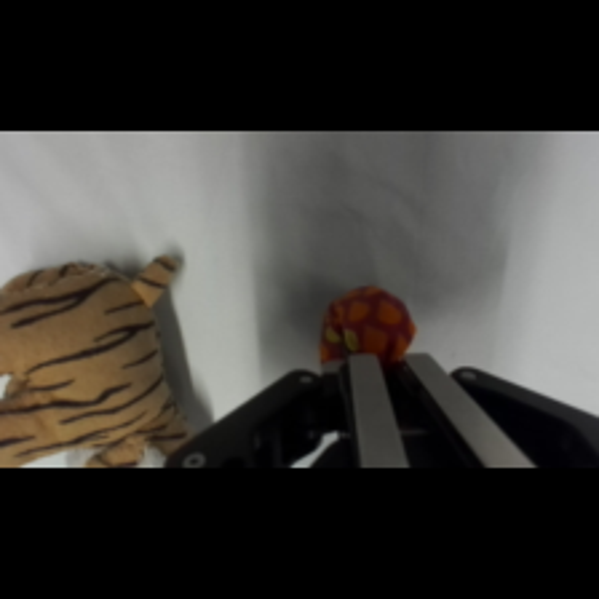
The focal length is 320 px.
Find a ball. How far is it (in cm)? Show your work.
Position in the image: (367, 324)
Edges: (322, 324), (413, 324)
Size in the image = 413 - 322 = 91 px
Actual size: about 3.8 cm
Distance from the camera = focal length * actual size / size in the image = 320 * 3.8 / 91 = 13.4 cm
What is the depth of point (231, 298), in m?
0.168
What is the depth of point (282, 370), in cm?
17.9
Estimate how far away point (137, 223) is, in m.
0.160
